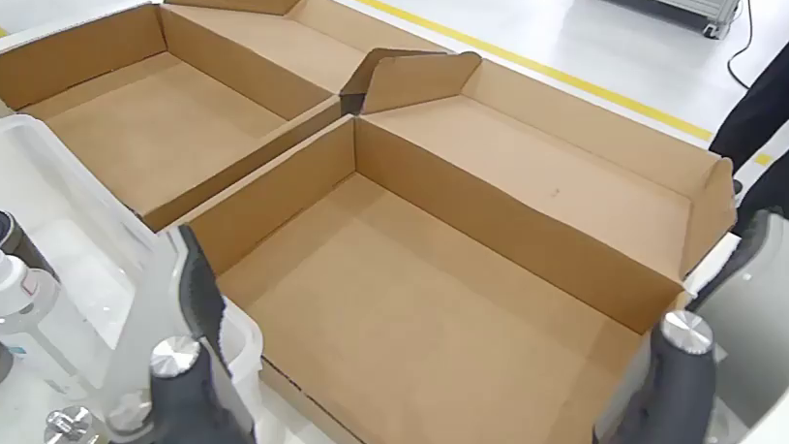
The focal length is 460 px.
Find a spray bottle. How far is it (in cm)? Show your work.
Pixel: (26, 311)
Endpoints: (1, 340), (56, 280)
Apparent size = √((56 - 1)² + (340 - 280)²) = 81 px
Actual size ≈ 4.2 cm
Distance = focal length × actual size / apparent size = 460 × 4.2 / 81 = 23.9 cm
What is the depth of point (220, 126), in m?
0.50
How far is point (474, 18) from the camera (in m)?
2.12
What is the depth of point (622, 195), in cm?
44.9
